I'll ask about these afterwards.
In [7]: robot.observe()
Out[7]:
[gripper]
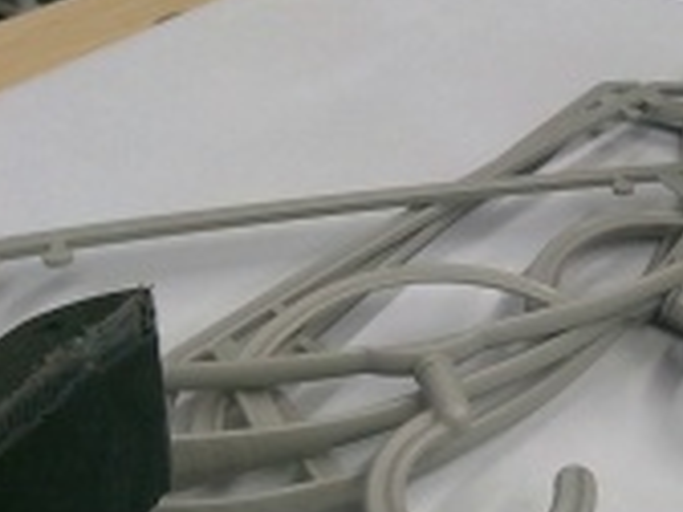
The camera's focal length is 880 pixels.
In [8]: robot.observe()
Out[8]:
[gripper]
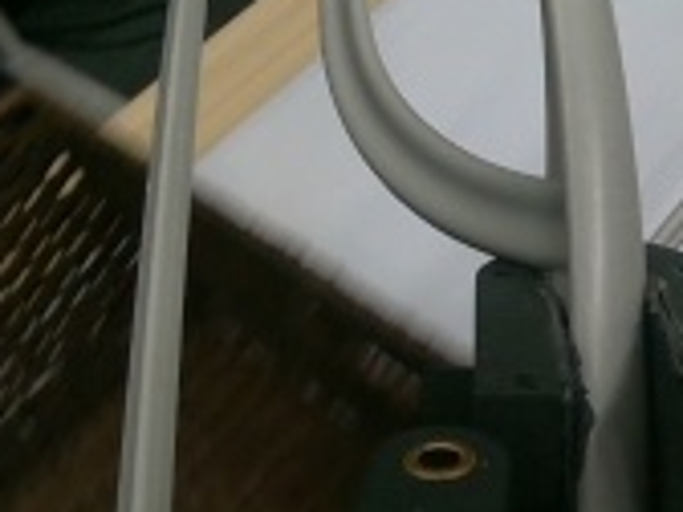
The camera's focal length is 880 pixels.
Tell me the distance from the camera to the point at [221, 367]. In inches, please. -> 14.5 inches
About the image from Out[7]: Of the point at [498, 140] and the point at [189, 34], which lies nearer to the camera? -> the point at [498, 140]
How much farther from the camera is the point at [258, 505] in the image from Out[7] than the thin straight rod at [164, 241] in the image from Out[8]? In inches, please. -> 3.9 inches
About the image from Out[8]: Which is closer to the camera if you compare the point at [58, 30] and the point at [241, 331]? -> the point at [241, 331]
